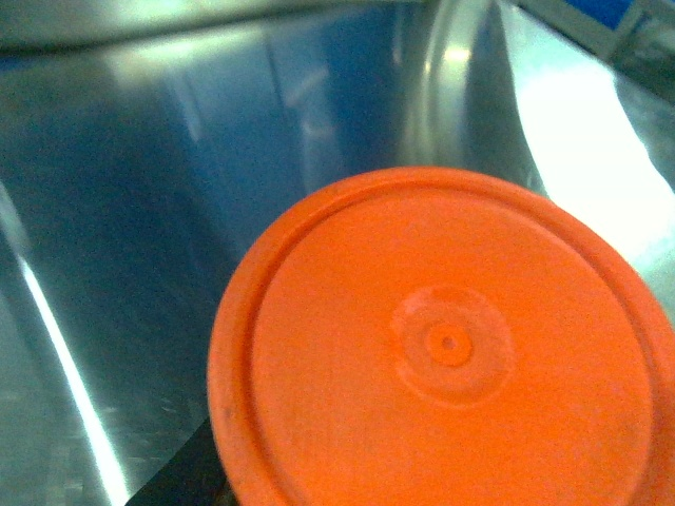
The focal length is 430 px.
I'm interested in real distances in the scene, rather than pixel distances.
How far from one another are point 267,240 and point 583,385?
52 mm

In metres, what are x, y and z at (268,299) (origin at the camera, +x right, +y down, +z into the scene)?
(-0.012, 0.006, 0.064)

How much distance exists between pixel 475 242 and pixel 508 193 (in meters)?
0.011

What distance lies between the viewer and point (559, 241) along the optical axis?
0.222 ft

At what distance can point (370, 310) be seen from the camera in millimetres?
65

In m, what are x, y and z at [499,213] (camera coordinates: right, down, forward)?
(0.025, -0.008, 0.069)

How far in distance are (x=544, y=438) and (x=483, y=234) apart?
32 millimetres

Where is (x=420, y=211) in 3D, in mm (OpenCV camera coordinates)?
(12, -8, 69)

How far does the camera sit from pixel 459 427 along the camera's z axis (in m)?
0.063

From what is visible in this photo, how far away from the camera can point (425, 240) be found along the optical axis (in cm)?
6.8

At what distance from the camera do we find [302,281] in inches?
2.54

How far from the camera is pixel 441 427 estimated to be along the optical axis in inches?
2.47

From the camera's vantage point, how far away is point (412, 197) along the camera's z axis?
0.070 m

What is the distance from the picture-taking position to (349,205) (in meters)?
0.069

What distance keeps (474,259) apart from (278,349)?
33mm

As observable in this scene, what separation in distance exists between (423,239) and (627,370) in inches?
1.41

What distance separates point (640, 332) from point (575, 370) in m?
0.011

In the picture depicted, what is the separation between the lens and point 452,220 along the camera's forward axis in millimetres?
69
